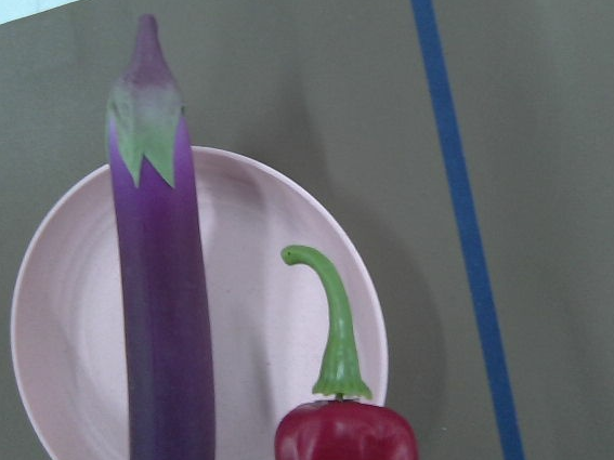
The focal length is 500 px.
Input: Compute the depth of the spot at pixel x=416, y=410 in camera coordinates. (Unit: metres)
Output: 0.256m
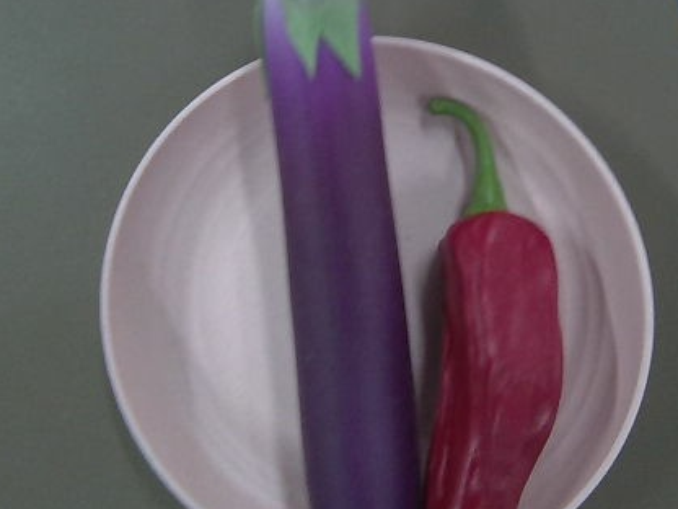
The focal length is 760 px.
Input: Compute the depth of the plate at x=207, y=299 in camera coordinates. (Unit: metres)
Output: 0.304m
